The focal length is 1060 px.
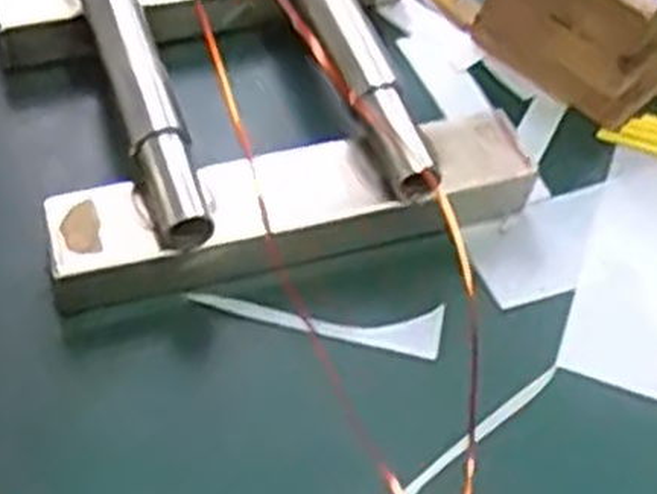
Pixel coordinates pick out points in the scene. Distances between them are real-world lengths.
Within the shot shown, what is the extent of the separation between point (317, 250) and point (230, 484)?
100mm

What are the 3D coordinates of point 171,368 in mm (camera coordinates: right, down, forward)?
(-60, 46, 400)

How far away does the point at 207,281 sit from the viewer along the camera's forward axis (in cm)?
41.0

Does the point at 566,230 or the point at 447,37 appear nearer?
the point at 566,230

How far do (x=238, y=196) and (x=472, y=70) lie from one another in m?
0.149

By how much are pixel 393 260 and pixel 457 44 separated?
134 mm

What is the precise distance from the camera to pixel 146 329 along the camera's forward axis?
1.327 ft

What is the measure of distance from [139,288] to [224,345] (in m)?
0.040

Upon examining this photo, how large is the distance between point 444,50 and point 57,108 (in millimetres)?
184

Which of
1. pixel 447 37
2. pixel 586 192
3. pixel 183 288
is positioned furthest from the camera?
pixel 447 37

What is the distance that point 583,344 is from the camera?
41.3 cm

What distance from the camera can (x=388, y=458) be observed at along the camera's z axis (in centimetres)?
37.3

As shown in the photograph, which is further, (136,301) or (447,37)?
(447,37)

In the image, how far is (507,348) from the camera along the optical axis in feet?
1.328

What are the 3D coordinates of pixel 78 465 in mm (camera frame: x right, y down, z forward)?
(-89, 78, 374)

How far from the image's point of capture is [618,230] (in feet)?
1.473

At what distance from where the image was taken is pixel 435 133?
1.424ft

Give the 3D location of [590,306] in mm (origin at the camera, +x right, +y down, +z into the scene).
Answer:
(103, 23, 424)

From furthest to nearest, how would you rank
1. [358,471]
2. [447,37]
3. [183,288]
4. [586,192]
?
[447,37]
[586,192]
[183,288]
[358,471]

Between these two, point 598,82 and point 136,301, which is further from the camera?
point 598,82

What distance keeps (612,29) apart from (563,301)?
0.121 meters

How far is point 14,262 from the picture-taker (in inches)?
16.36

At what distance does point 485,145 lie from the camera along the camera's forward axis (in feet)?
1.424
